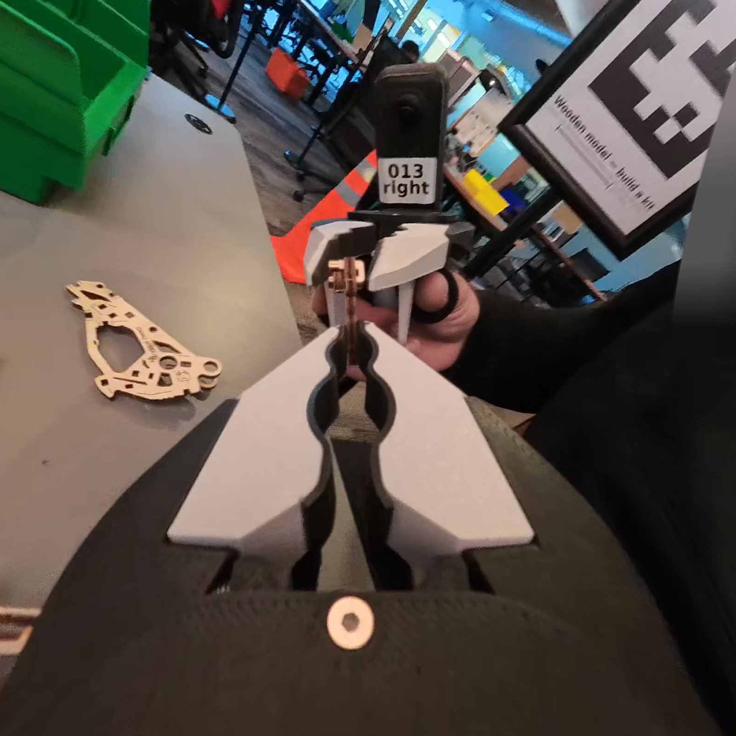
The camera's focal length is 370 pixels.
**Question:** what is distance of the thin wooden strip at [349, 334] to the camera
**Answer:** 0.132 m

**Question:** what is distance of the small wooden cross-piece at [345, 277] to the camera
**Answer:** 0.136 m

**Question:** what is distance of the pale wooden frame plate at [140, 348] to the camera
**Answer:** 0.216 m

**Question:** what is distance of the spot at [24, 27] to the camera
**Answer:** 0.161 m

